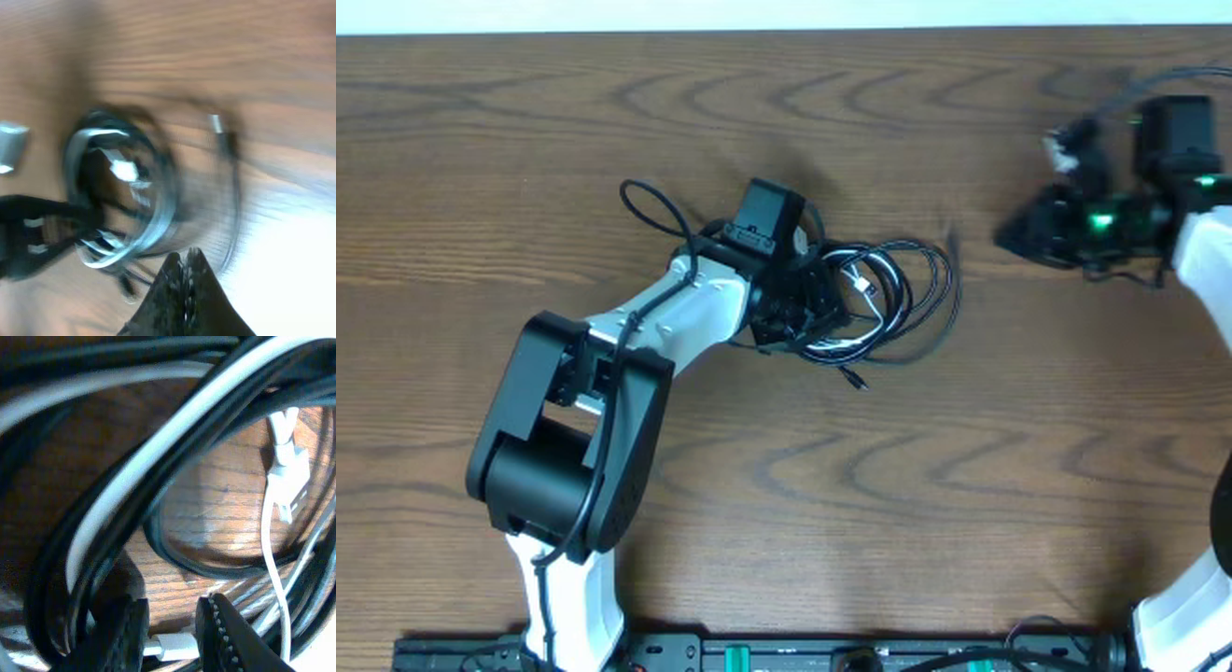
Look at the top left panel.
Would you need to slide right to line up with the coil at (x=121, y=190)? No
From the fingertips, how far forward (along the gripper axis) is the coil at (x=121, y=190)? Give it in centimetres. 17.3
